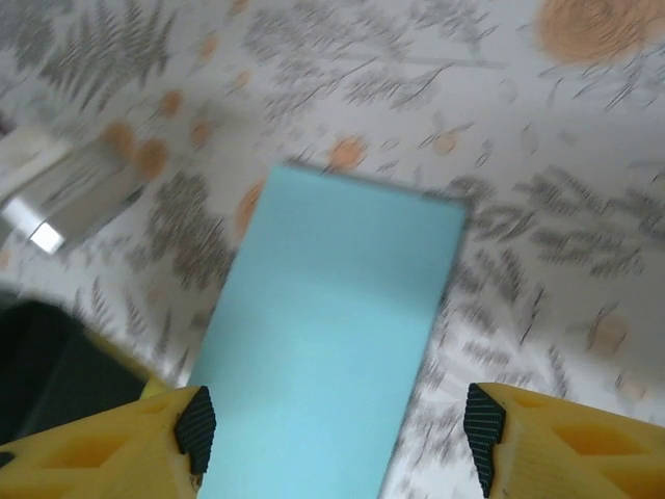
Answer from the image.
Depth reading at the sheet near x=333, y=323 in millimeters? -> roughly 192 millimeters
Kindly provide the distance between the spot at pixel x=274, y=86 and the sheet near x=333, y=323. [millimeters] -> roughly 138 millimeters
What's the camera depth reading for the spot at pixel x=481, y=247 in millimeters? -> roughly 169 millimeters
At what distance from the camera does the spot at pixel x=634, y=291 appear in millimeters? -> roughly 144 millimeters
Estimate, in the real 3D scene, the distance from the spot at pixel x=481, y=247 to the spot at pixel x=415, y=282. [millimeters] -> roughly 32 millimeters
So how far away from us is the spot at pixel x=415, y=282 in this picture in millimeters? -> roughly 179 millimeters
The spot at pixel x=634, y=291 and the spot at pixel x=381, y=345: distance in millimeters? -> roughly 98 millimeters
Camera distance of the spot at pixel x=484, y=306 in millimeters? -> roughly 165 millimeters
